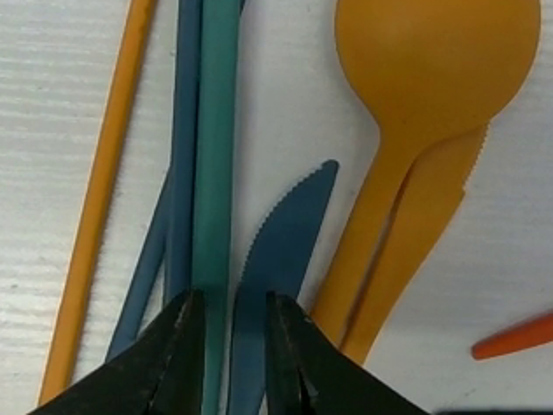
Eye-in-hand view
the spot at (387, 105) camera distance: 13.9 centimeters
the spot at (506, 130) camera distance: 15.1 centimeters
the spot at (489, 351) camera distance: 16.5 centimeters
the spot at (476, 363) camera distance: 16.8 centimeters
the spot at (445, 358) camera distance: 16.7 centimeters
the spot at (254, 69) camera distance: 14.4 centimeters
